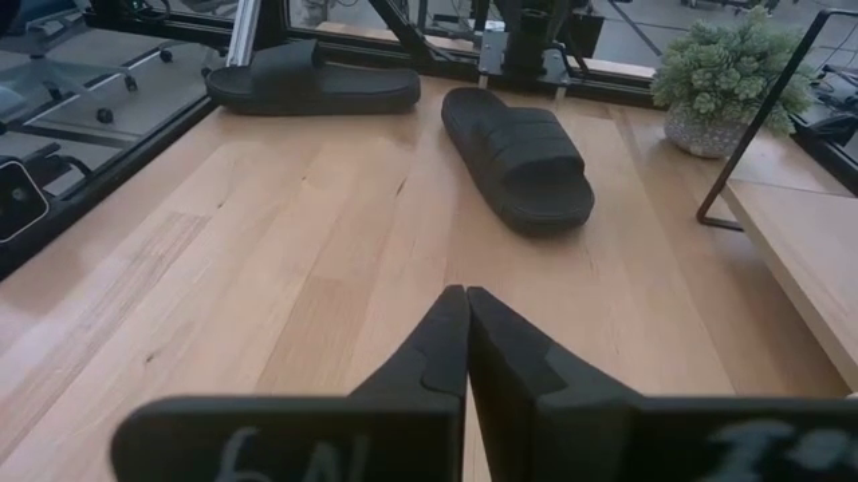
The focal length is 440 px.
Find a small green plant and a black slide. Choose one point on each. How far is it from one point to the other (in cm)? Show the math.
Small green plant: at (725, 60), depth: about 41.7 cm
Black slide: at (287, 85), depth: about 45.7 cm
Difference across the image: about 43.2 cm
Depth difference = 45.7 - 41.7 = 4.0 cm
Straight-line distance = sqrt(difference across the image^2 + depth difference^2) = sqrt(43.2^2 + 4.0^2) = 43.4 cm
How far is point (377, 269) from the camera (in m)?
0.318
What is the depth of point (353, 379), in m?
0.253
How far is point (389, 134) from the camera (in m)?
0.473
